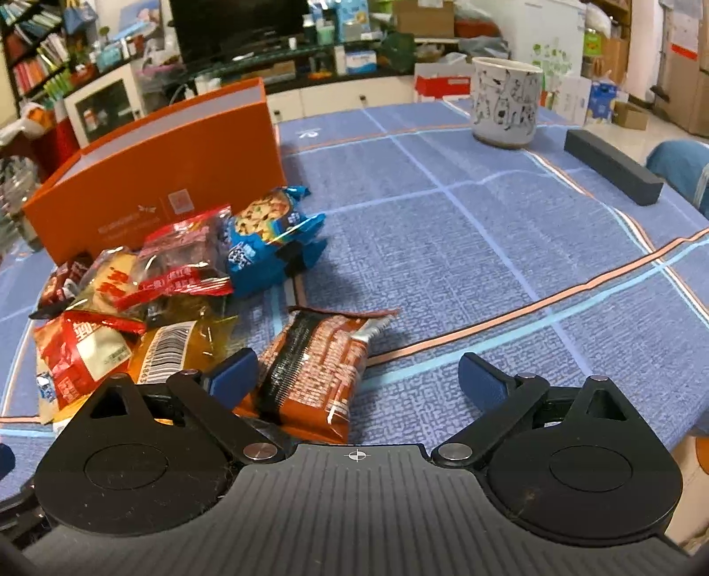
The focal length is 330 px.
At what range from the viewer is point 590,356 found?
159 millimetres

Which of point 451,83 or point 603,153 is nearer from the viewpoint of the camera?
point 603,153

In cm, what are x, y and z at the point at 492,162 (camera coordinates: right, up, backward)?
(14.5, 12.8, -33.1)

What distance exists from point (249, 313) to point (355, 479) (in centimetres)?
18.4

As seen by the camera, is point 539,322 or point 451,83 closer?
point 539,322

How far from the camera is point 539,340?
0.567 ft

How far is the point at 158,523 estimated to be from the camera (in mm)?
34

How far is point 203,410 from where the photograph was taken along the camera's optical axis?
0.071 meters

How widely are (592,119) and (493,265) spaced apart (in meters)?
2.046

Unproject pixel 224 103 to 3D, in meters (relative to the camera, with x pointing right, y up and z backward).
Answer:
(-0.171, 0.217, -0.343)

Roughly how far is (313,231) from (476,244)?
4.72 inches

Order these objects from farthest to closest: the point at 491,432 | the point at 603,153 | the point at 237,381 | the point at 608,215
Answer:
1. the point at 603,153
2. the point at 608,215
3. the point at 237,381
4. the point at 491,432

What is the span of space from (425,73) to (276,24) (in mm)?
789

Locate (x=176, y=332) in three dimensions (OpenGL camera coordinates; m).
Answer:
(-0.106, -0.031, -0.165)

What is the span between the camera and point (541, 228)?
0.803 feet

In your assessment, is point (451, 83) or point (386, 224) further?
point (451, 83)

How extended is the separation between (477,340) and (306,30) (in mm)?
1609

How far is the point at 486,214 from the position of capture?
26.0 cm

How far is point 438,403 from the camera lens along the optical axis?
6.15 inches

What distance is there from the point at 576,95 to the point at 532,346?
1.924 meters

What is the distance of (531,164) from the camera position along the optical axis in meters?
0.330

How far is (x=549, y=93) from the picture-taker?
1.330 m

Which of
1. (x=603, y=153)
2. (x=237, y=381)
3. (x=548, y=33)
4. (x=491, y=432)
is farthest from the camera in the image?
(x=548, y=33)
